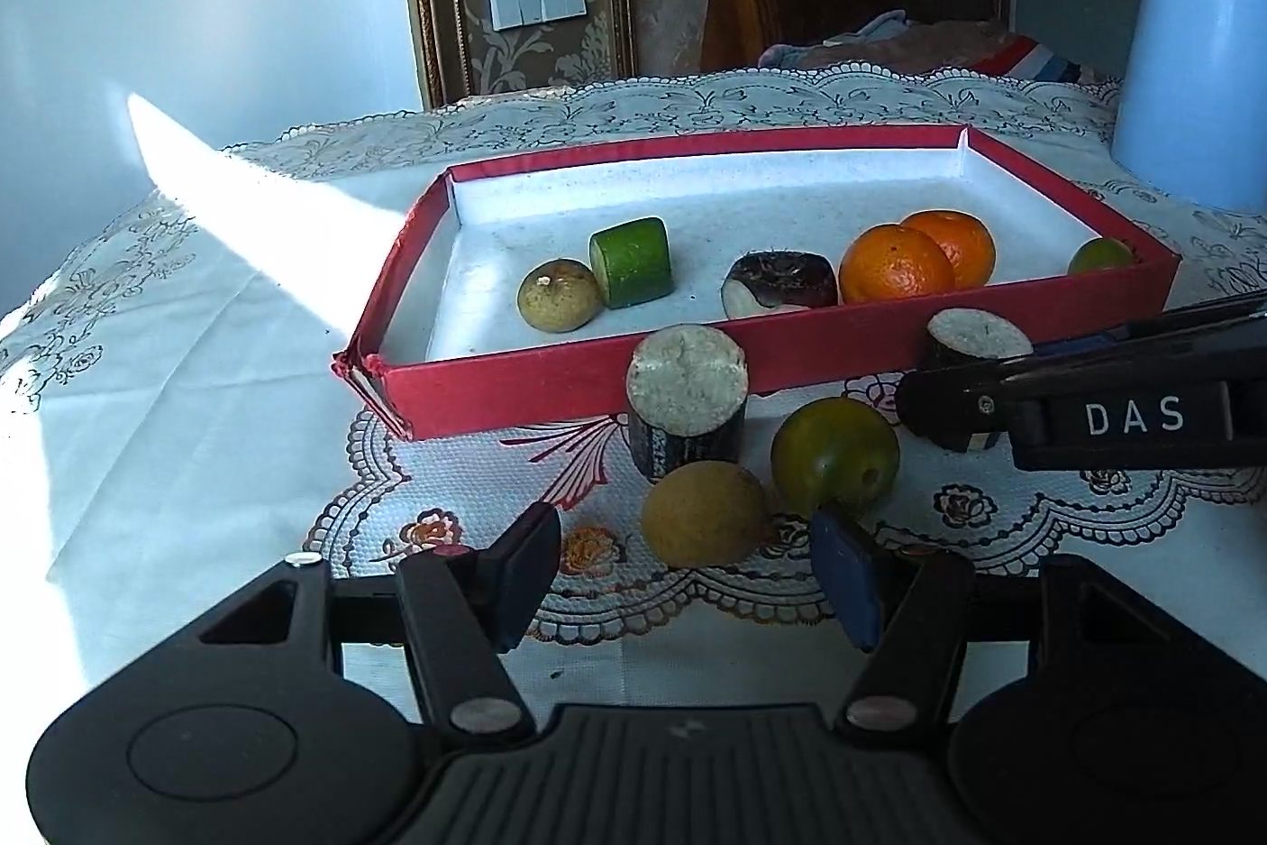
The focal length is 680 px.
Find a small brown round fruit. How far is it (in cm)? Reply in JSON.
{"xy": [560, 298], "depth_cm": 24.2}
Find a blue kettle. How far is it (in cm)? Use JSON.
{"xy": [1196, 13], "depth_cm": 33.3}
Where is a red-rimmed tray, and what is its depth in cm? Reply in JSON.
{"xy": [730, 192], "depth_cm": 36.6}
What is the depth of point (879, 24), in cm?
147.8
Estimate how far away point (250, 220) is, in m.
0.398
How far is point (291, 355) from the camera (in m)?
0.250
